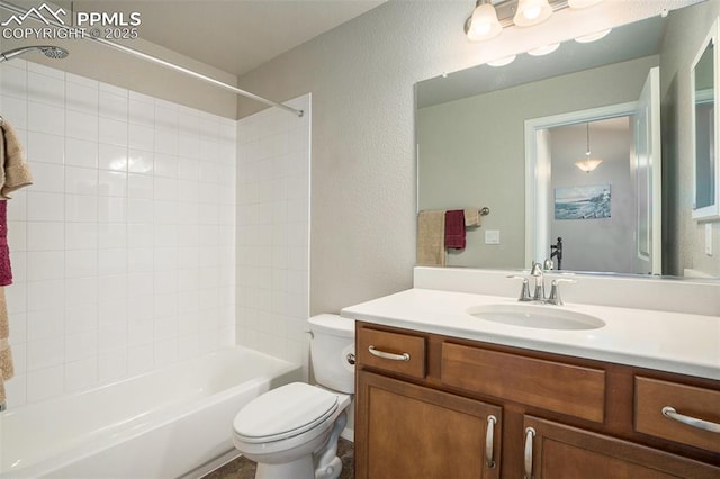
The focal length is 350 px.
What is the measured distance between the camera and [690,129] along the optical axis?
1155 mm

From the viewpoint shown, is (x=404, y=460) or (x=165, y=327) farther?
(x=165, y=327)

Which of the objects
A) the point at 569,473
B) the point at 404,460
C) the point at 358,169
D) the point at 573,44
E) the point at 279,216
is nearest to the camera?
the point at 569,473

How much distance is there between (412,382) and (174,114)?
2.25 meters

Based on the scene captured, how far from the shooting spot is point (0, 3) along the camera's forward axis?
48.4 inches

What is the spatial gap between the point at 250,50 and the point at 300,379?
216 centimetres

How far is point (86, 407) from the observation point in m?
1.89

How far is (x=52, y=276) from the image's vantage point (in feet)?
5.99

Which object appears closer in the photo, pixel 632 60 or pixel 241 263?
pixel 632 60

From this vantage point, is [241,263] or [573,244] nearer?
[573,244]

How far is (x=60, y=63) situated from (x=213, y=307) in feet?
5.47

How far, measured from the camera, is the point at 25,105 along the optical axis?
1736 mm

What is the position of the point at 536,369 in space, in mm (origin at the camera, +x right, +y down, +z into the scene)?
(448, 331, 892)

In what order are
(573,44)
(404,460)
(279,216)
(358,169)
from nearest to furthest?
(404,460) → (573,44) → (358,169) → (279,216)

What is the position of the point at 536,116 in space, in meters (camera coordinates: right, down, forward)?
(0.74, -0.52, 1.46)

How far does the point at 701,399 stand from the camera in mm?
717

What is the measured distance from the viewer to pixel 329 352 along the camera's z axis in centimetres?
177

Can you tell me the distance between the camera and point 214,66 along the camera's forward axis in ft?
8.27

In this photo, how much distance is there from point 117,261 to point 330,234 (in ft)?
4.14

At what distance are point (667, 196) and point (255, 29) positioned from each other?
217 cm

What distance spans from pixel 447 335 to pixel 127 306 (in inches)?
77.9

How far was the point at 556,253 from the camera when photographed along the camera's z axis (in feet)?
4.62

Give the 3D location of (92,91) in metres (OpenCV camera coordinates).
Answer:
(-1.50, -0.83, 1.96)
